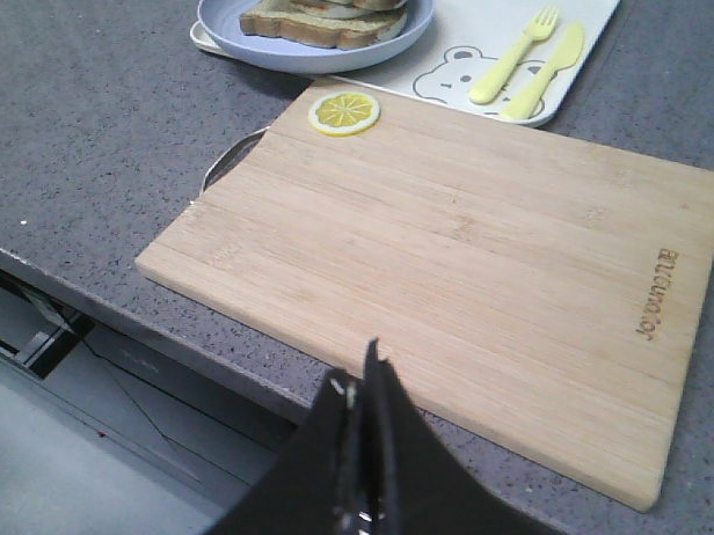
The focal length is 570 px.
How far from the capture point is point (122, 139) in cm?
49.6

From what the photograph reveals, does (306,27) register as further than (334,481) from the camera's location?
Yes

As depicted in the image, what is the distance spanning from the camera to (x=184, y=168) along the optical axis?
0.465 meters

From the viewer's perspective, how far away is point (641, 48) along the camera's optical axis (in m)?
0.523

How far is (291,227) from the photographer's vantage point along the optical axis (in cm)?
39.0

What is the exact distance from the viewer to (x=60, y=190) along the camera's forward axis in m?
0.459

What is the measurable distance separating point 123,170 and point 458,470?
45.5 centimetres

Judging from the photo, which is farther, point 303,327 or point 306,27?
point 306,27

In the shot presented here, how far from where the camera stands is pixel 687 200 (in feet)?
1.234

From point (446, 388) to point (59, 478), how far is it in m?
1.036

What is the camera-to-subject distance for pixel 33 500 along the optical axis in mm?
1057

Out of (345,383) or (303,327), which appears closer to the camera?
(345,383)

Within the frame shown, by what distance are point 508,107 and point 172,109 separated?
297 mm

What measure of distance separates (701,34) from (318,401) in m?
0.592

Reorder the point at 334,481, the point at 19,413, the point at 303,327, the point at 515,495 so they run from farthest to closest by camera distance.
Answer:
the point at 19,413 → the point at 303,327 → the point at 515,495 → the point at 334,481

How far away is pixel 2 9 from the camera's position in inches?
26.83

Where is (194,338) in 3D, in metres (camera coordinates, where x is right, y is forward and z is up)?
(-0.102, 0.359, -0.045)

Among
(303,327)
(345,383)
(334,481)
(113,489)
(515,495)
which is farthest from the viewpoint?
(113,489)

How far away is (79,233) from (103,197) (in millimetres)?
38

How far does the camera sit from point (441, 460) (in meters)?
0.079

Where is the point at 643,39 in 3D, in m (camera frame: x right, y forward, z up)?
(0.265, 0.531, 0.211)

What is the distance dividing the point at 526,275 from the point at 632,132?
0.611 ft

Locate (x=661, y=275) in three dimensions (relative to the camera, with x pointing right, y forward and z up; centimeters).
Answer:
(17.9, 34.1, -0.4)
